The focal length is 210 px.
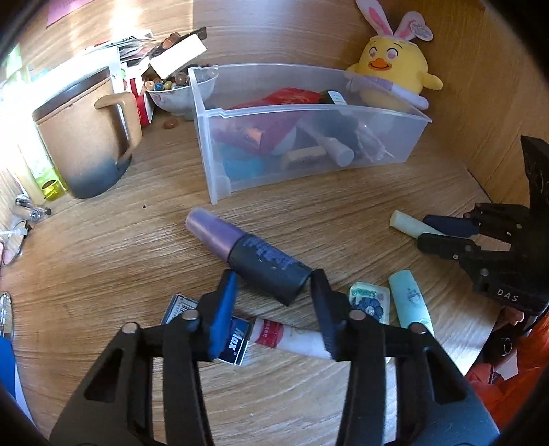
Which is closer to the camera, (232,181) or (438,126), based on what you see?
(232,181)

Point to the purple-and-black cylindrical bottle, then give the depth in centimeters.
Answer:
(247, 252), 11.3 centimeters

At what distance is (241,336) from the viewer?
10.2 cm

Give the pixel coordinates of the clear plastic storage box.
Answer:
(220, 178)

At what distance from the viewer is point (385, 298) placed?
114mm

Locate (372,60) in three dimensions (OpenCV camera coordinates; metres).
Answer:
(0.186, -0.305, 0.279)

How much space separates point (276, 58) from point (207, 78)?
182mm

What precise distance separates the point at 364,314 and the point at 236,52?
1.306 ft

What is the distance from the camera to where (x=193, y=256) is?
13.7cm

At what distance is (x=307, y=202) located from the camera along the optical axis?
0.176 metres

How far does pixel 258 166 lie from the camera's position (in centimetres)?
15.9

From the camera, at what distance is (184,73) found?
8.35 inches

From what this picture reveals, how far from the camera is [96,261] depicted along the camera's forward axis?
0.121 meters

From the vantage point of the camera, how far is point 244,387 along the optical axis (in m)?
0.090

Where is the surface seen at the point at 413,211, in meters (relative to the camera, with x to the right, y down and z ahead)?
(0.145, -0.010, 0.185)

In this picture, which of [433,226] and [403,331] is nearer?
[403,331]

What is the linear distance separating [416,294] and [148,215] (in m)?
0.214

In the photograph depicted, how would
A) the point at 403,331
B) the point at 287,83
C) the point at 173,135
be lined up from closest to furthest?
the point at 403,331
the point at 173,135
the point at 287,83

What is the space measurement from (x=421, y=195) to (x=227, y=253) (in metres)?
0.224
